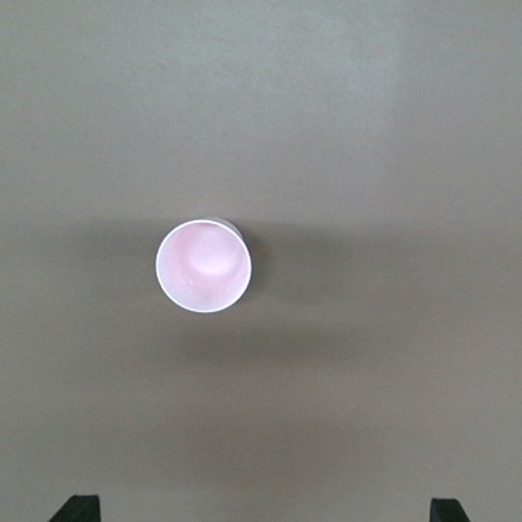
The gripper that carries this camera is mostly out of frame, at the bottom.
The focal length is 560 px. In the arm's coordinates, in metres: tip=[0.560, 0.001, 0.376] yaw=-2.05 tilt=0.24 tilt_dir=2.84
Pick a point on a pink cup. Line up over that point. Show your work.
Pink cup: at (204, 258)
Spot straight below the gripper: (273, 237)
Offset right in the image ≈ -0.064 m
Offset up in the image ≈ -0.015 m
Image right, in the arm's axes = (cos(yaw), sin(yaw)) = (cos(-2.05), sin(-2.05)) = (-0.461, -0.887)
Image up, in the arm's axes = (-sin(yaw), cos(yaw)) = (0.887, -0.461)
Move = offset right × image right + offset up × image up = -0.064 × (-0.461, -0.887) + (-0.015) × (0.887, -0.461) = (0.016, 0.064) m
Target = tip + move = (0.560, 0.001) + (0.016, 0.064) = (0.576, 0.065) m
Distance to move = √(0.016² + 0.064²) = 0.066 m
Lined up before the move (within 0.02 m)? 0.066 ≥ 0.02, so no
